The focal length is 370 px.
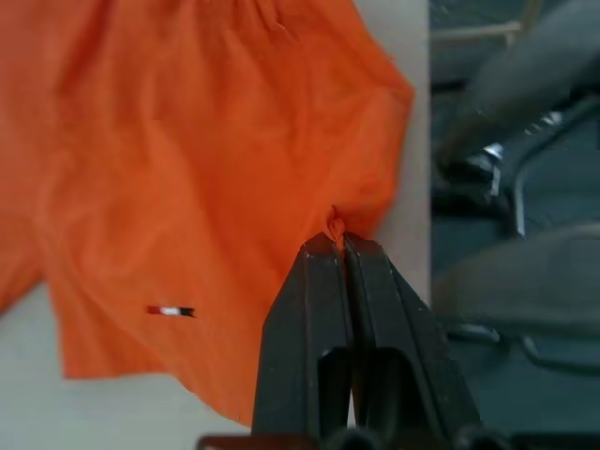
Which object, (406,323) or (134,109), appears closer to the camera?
(406,323)

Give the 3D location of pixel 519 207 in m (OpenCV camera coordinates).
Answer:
(0.490, -0.044, 0.818)

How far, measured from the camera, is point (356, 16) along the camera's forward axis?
19.3cm

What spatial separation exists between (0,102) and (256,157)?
19.6cm

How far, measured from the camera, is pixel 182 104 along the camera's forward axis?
21.3cm

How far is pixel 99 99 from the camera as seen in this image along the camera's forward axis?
0.774ft

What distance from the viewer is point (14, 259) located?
0.224 m

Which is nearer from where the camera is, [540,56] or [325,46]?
[325,46]

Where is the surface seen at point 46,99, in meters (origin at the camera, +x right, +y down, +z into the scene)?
(-0.170, -0.086, 0.245)

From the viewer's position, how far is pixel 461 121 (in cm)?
50.9

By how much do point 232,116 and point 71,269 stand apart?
12.3 centimetres

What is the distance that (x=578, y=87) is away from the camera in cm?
35.9

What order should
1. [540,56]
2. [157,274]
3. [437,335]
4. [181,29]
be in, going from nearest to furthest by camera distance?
1. [437,335]
2. [157,274]
3. [181,29]
4. [540,56]

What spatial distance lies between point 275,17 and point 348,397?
8.67 inches

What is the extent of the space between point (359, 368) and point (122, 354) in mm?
169

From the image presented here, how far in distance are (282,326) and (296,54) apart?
7.27 inches

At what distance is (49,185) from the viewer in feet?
0.735

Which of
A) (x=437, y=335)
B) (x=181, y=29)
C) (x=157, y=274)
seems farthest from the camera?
(x=181, y=29)

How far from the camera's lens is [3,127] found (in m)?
0.244

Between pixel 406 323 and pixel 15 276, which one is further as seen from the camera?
pixel 15 276

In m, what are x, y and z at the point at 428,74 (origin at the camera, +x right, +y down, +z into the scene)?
(0.073, -0.087, 0.208)

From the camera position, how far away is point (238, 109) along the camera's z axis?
0.669ft

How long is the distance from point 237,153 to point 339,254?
0.129 metres
